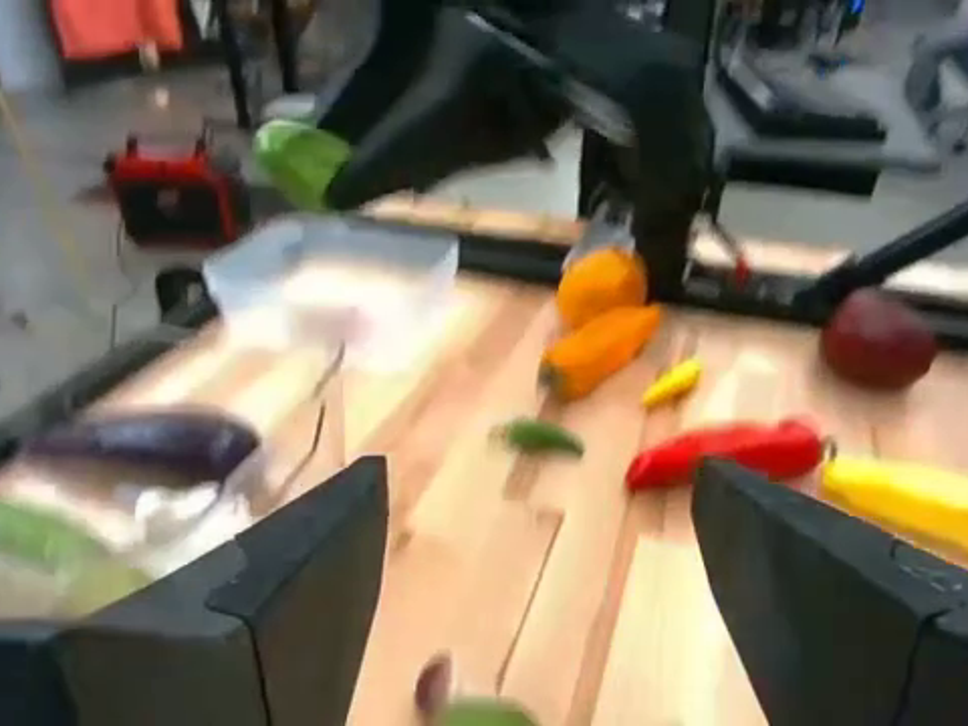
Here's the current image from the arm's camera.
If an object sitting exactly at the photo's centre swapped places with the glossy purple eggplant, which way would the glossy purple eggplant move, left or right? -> right
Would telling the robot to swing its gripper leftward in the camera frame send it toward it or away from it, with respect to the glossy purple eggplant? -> toward it
